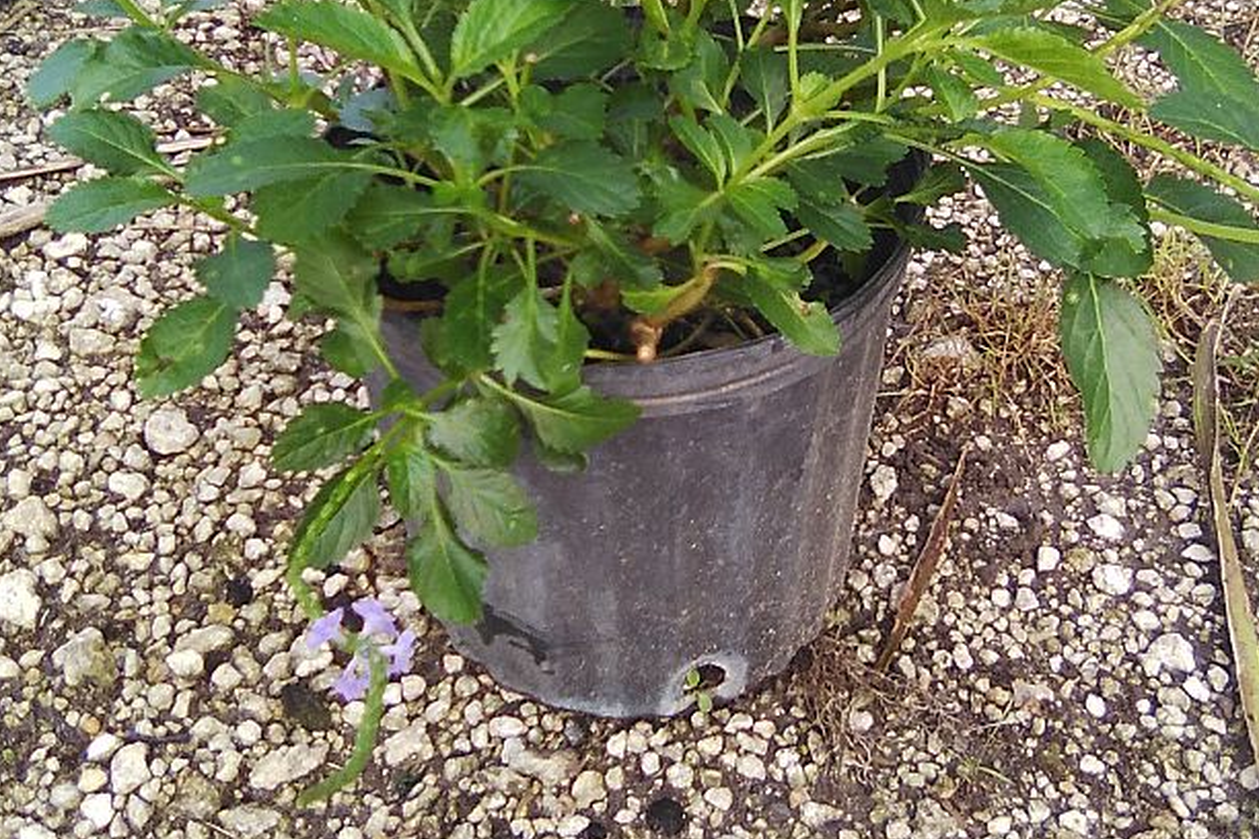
Which lies at the greater depth: the black plastic nursery pot seen at x=686, y=523 or the point at x=245, y=500?
the point at x=245, y=500

Which lies at the greater depth: the serrated green leaf seen at x=1111, y=365 or the point at x=694, y=691?
the point at x=694, y=691

Which lies at the greater depth: the point at x=1056, y=667 or the point at x=356, y=247?
the point at x=1056, y=667

How far apart are the black plastic nursery pot seen at x=686, y=523 and the point at x=356, y=247 in real space, point to point, in inches?
6.3 inches

